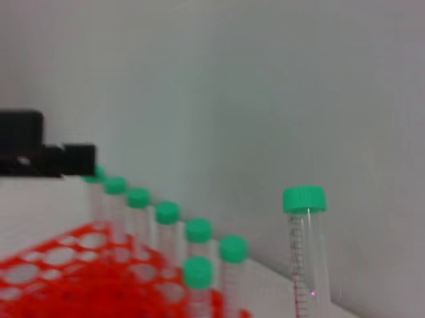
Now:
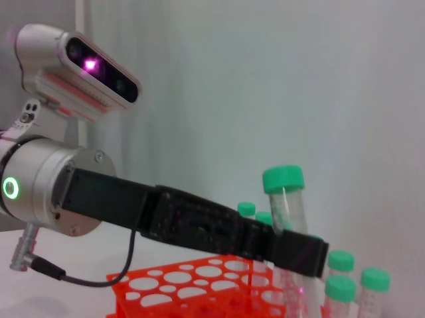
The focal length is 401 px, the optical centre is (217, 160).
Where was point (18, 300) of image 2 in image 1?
out of view
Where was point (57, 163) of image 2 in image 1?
out of view
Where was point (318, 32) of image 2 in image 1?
out of view
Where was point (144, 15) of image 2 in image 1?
out of view
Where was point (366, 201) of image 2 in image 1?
[226, 145]
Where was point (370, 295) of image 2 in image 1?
[230, 266]
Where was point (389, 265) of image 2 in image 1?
[252, 206]
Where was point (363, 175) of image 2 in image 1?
[222, 119]
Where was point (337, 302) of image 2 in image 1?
[195, 287]
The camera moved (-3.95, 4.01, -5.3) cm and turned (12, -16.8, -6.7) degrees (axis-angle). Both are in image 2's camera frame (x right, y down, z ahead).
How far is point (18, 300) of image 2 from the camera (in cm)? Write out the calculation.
Same point in image 1: out of view, so can't triangulate
Depth by eye ≈ 47.8 cm
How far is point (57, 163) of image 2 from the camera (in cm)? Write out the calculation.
Same point in image 1: out of view, so can't triangulate
Depth by eye ≈ 26.6 cm
